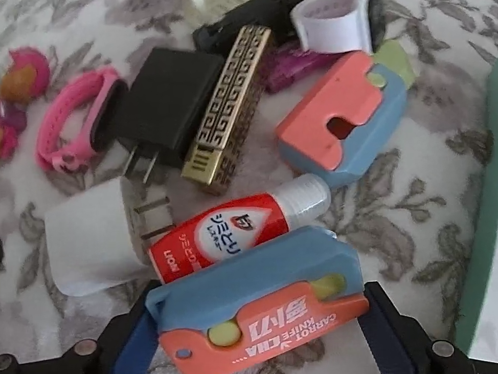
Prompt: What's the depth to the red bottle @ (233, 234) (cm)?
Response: 11.6 centimetres

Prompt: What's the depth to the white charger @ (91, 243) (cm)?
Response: 11.3 centimetres

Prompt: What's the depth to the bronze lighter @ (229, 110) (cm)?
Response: 12.9 centimetres

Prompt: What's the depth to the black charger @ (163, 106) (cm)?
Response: 13.0 centimetres

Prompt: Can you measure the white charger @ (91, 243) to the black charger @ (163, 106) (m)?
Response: 0.066 metres

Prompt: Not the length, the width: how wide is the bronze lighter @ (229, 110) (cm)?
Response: 2.1 centimetres

